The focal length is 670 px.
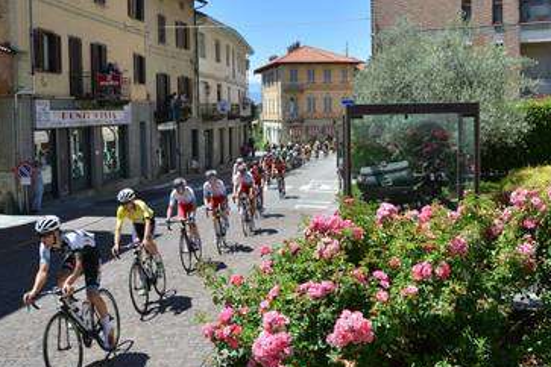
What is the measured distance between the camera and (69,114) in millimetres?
24486

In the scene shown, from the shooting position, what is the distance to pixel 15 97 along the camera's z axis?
69.9 feet

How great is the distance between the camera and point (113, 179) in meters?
29.2

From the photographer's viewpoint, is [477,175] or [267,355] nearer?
[267,355]

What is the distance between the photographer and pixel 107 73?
27097 mm

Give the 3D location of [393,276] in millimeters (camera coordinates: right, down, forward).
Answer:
(983, 770, 5591)

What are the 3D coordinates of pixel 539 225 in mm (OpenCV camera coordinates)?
(2396, 377, 6050)

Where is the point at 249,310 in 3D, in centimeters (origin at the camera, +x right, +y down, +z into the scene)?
(-21, 104, 560)

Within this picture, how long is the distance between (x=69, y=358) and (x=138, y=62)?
26218mm

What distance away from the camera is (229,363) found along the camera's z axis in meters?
6.00

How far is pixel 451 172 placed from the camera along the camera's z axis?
14.7 m

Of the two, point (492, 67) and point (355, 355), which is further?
point (492, 67)

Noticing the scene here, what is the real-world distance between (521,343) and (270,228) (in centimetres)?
1148

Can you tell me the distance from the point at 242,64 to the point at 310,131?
76.2 ft

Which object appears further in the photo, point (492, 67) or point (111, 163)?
point (111, 163)

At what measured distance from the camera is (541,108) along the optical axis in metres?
22.7

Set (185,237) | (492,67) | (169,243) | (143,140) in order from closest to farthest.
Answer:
(185,237), (169,243), (492,67), (143,140)

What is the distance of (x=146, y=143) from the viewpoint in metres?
32.4

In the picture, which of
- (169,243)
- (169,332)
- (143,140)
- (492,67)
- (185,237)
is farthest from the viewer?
(143,140)

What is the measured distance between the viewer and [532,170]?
18.7 meters

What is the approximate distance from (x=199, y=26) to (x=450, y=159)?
2637 centimetres

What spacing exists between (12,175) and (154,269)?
12.9 m

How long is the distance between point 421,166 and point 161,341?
28.9ft
